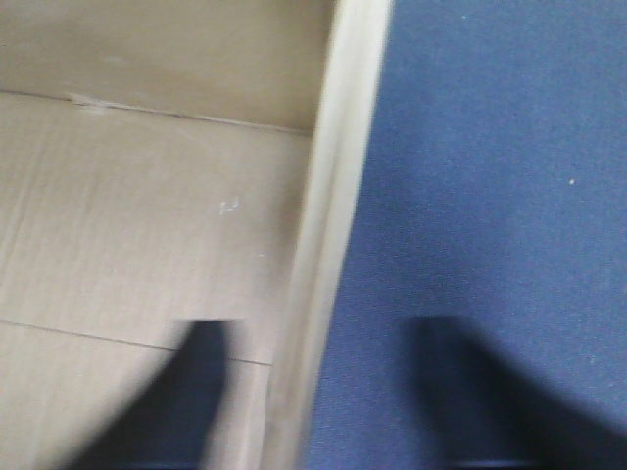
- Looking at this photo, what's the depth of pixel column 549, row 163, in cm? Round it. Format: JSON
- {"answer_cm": 32}
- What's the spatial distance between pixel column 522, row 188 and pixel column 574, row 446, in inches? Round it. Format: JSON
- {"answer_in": 11}
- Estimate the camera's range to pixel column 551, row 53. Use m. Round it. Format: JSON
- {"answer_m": 0.33}
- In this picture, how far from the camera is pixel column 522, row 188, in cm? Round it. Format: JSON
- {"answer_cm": 32}
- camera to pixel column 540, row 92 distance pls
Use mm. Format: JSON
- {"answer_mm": 329}
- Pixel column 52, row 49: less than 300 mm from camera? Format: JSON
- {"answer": true}
